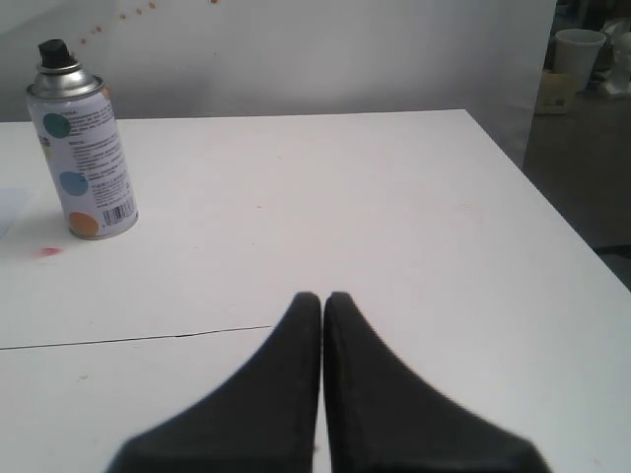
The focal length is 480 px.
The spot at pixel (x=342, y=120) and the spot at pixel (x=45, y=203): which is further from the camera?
the spot at pixel (x=342, y=120)
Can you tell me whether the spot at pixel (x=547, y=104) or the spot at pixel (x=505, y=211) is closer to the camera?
the spot at pixel (x=505, y=211)
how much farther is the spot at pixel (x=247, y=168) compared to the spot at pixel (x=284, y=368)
about 47.9 centimetres
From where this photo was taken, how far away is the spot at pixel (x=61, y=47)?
about 37.5 centimetres
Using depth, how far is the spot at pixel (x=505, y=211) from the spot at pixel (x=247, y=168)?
about 28.2 centimetres
